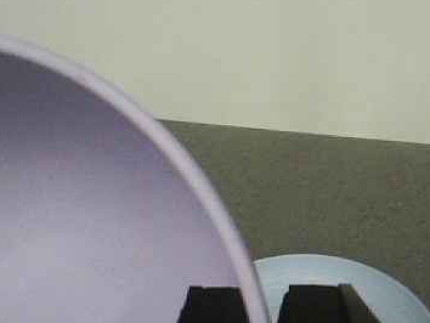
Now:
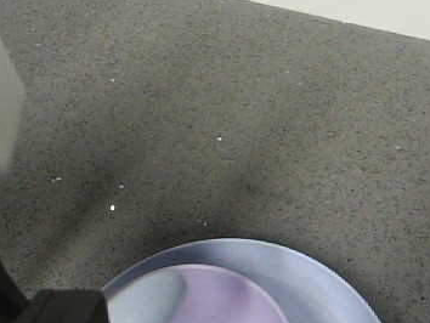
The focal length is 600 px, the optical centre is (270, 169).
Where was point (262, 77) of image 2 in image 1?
[289, 172]
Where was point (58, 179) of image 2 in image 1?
hidden
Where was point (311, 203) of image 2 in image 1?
[342, 241]
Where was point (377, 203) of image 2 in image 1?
[392, 237]
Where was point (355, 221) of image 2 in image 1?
[378, 249]
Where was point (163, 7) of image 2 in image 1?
[204, 138]
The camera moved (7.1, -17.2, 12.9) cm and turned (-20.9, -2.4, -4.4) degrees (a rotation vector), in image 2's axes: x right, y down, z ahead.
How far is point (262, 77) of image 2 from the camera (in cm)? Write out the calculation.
Match in image 1: (289, 172)
Lens distortion: small
With the camera's turn undone = (289, 172) rotated by (20.9, 2.4, 4.4) degrees = (325, -54)
Shift in y = -54 - 77 = -131 px
Pixels from centre = -54 - 169 = -223 px
Depth = (focal length * move down - pixels from centre * move ahead) / shift = (600 * (-17.2) - (-223) * 12.9) / (-131) = (-10320 - (-2876.7)) / (-131) = -7443.3 / (-131) = 56.8 cm
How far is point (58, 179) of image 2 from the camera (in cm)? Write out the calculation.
Match in image 1: hidden, so can't triangulate
Depth: about 50.2 cm
